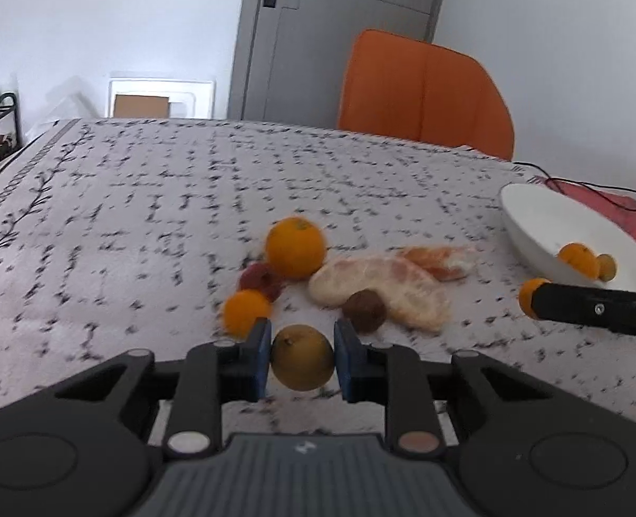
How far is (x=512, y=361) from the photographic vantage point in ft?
0.70

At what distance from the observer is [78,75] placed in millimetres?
1291

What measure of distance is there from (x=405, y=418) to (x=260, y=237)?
205 millimetres

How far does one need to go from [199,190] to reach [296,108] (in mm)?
1452

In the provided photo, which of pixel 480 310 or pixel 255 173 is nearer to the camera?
pixel 480 310

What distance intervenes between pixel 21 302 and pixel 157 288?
82 millimetres

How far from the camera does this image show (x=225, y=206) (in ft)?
0.95

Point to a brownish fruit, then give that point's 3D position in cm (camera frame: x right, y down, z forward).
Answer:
(302, 357), at (-0.5, 3.2, 12.5)

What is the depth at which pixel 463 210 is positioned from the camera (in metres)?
0.38

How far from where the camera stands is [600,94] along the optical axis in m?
0.79

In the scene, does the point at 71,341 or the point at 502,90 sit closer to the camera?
the point at 71,341

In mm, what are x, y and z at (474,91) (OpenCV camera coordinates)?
(369, -384, 804)

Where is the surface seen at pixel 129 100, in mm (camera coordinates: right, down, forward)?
(-772, -639, 1382)

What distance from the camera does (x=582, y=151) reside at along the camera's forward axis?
2.905 feet

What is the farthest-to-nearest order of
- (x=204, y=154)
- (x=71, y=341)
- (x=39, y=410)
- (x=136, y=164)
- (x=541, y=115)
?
(x=541, y=115) → (x=204, y=154) → (x=136, y=164) → (x=71, y=341) → (x=39, y=410)

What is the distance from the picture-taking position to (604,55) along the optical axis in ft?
2.45

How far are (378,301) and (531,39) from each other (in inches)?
49.92

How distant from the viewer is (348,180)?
37.6 cm
